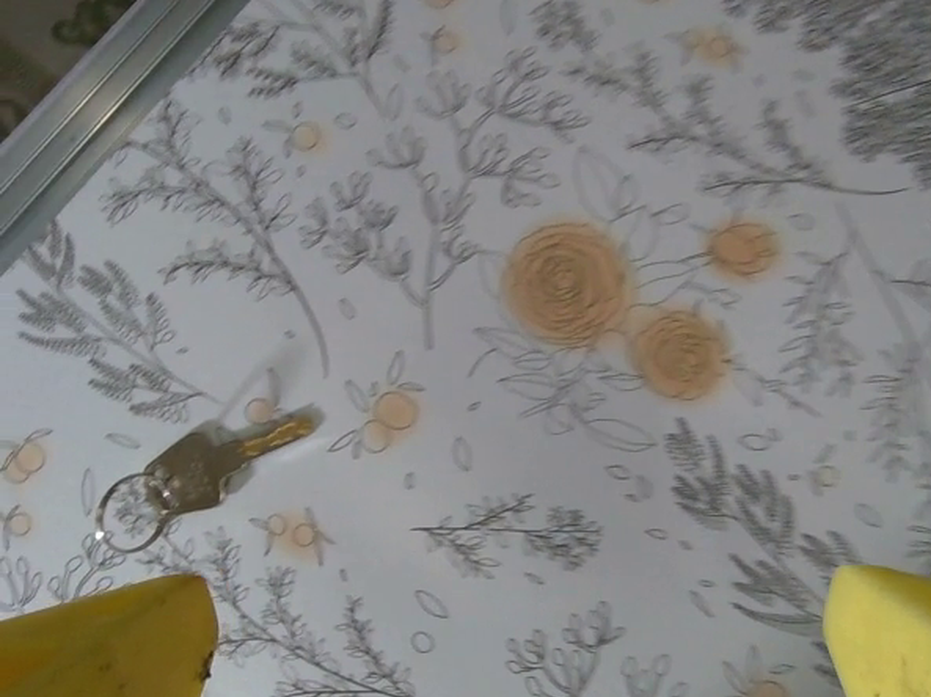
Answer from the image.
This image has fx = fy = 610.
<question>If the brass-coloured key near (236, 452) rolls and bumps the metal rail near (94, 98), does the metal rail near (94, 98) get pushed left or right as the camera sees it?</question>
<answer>left</answer>
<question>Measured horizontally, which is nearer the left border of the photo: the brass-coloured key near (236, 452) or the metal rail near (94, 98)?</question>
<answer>the metal rail</answer>
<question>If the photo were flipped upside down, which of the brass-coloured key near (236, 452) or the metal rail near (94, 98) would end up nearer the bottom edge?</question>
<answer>the metal rail</answer>
